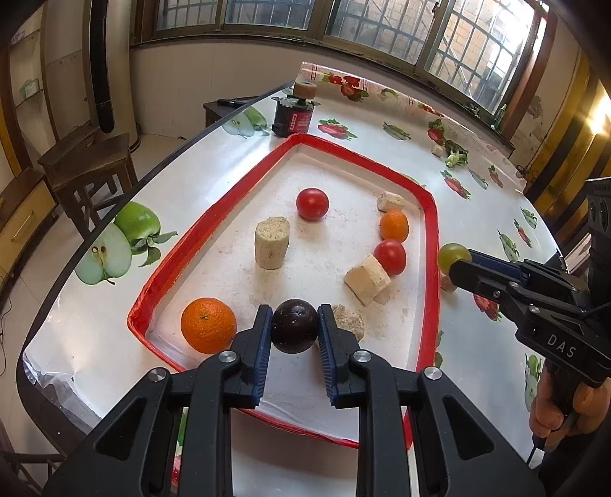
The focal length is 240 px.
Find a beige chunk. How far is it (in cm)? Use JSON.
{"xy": [272, 232], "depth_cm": 17.2}
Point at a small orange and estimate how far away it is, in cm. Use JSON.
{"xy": [209, 325], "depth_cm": 12.6}
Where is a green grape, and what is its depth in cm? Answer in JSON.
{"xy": [450, 252], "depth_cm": 13.9}
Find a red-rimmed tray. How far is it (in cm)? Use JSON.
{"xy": [401, 323], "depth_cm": 18.5}
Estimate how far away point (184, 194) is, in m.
0.216
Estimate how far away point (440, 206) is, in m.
0.317
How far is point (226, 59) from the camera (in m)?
1.055
